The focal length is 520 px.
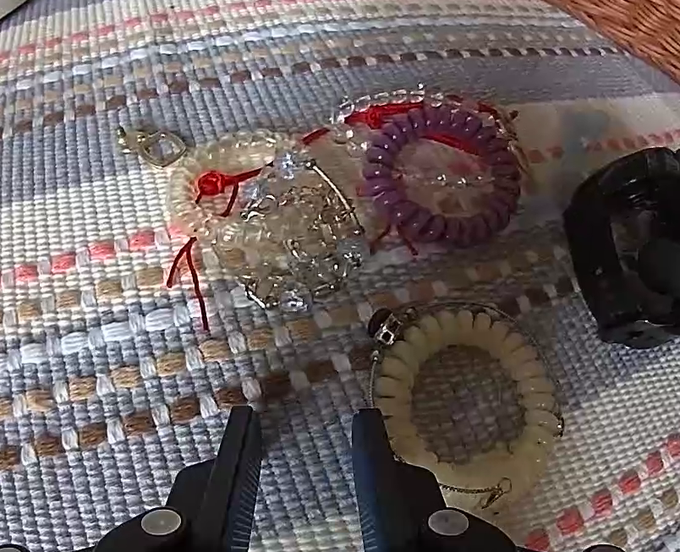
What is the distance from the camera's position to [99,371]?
129mm

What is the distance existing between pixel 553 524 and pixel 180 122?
0.18 m

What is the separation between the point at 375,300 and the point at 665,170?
109 millimetres

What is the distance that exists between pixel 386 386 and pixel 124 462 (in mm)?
72

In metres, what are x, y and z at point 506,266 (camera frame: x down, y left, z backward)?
(-0.003, -0.055, -0.169)

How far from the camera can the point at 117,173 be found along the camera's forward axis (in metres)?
0.16

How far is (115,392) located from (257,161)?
8.6 centimetres

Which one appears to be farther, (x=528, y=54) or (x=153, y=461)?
(x=528, y=54)

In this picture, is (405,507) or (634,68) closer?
(405,507)

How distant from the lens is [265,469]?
125 millimetres

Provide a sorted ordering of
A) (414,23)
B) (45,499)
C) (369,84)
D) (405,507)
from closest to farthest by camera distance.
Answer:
(405,507)
(45,499)
(369,84)
(414,23)

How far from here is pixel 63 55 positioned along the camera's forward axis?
0.627ft

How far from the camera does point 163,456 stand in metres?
0.12

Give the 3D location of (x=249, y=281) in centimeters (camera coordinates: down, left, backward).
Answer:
(0.2, 2.6, -14.8)

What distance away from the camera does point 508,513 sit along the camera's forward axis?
0.13 m

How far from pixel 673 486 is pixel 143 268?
0.18 m

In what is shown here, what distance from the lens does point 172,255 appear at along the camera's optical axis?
0.15 meters

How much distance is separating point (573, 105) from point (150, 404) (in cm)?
22.3

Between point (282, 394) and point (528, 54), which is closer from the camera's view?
point (282, 394)

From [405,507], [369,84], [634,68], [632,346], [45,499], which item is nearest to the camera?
[405,507]

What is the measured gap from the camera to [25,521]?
105 mm

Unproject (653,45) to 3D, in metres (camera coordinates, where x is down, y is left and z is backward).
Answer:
(-0.139, -0.191, -0.252)

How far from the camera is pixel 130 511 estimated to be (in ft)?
0.37
